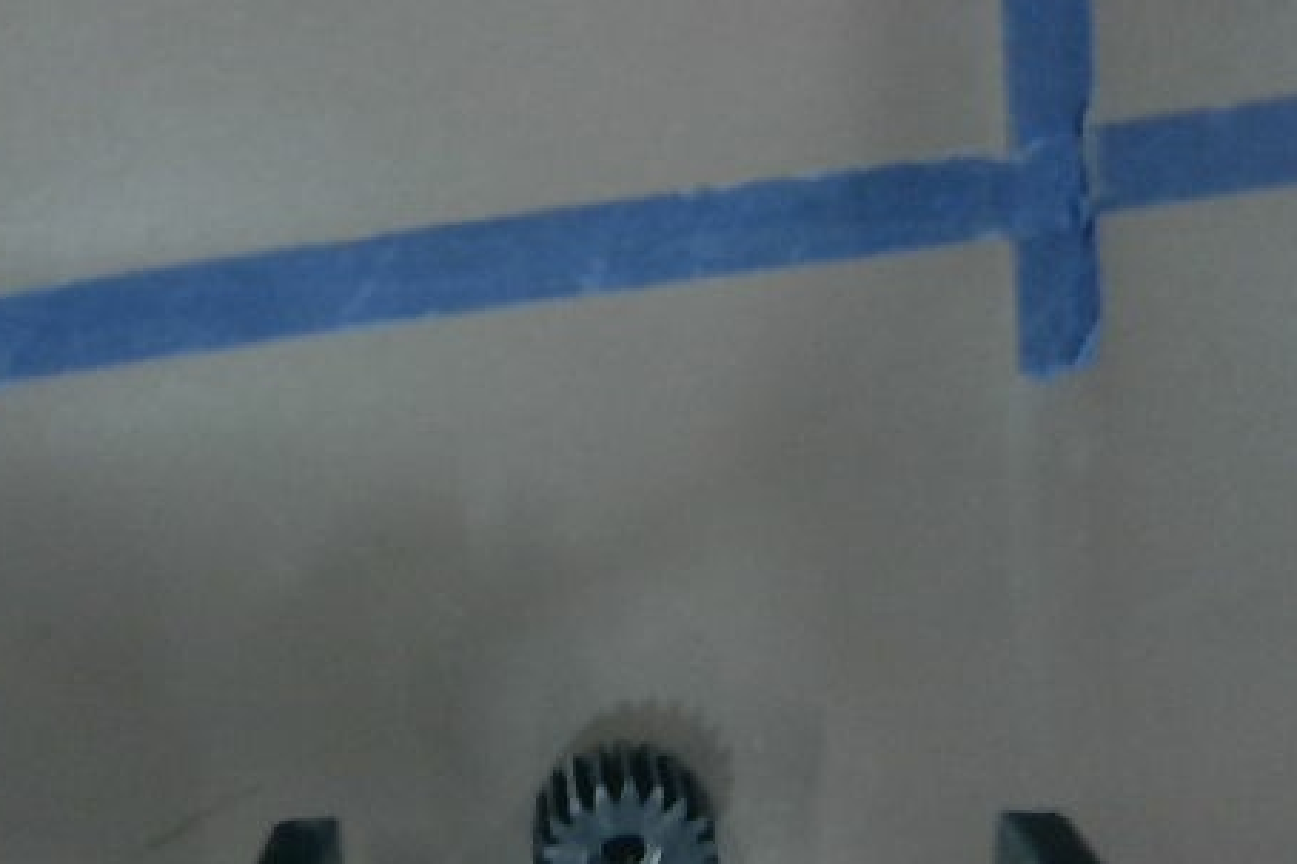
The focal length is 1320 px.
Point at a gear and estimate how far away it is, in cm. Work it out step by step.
Pixel: (625, 836)
Edge pixels: (534, 845), (716, 845)
Size in the image = 716 - 534 = 182 px
Physical size ≈ 2.2 cm
Depth = focal length · physical size / size in the image = 1320 · 2.2 / 182 = 16.0 cm
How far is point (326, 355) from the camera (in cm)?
15.0
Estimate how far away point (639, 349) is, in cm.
15.1
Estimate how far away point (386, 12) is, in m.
0.142
